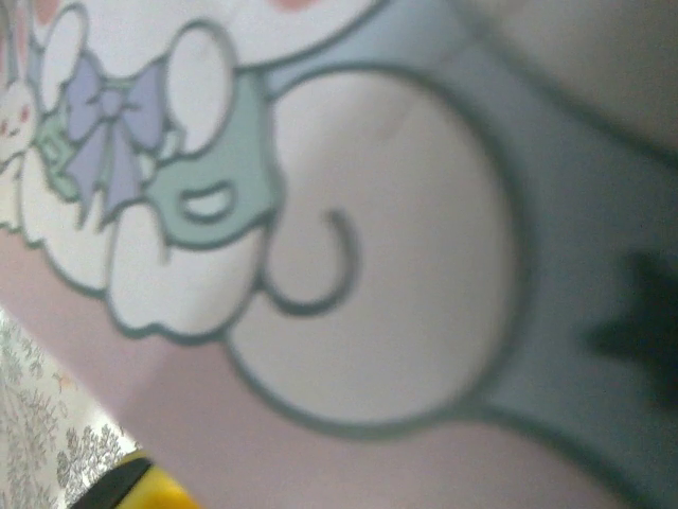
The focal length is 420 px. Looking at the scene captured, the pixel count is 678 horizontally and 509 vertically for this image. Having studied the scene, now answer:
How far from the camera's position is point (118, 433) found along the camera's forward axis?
170mm

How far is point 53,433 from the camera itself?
203 millimetres

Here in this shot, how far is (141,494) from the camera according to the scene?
5.7cm

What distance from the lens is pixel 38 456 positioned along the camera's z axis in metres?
0.210

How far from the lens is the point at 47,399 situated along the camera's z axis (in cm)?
20.8

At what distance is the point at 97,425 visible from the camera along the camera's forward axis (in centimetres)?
17.9
